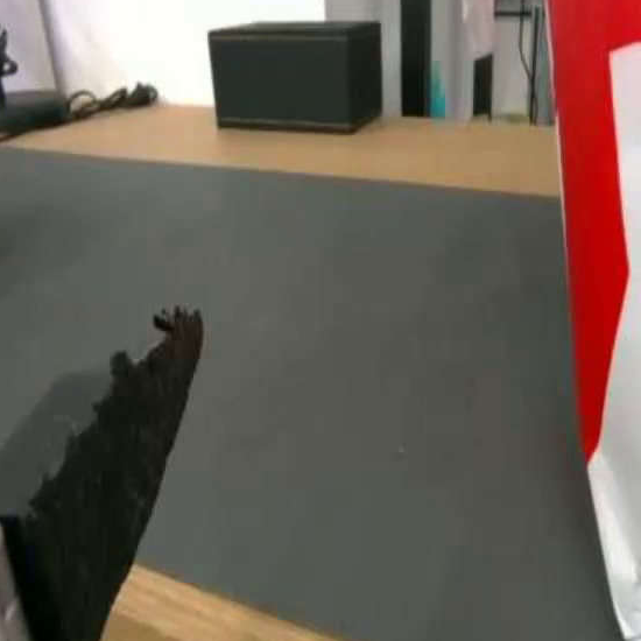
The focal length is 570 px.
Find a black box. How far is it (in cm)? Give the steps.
Location: (286, 76)
Opposite edges: (212, 76), (380, 76)
Span in pixels = 380 − 212 = 168 px
Actual span ≈ 22.7 cm
Distance from the camera = focal length × actual span ÷ span in pixels = 570 × 22.7 ÷ 168 = 77.0 cm
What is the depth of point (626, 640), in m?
0.19
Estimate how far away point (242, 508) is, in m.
0.24
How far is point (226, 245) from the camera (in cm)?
45.7
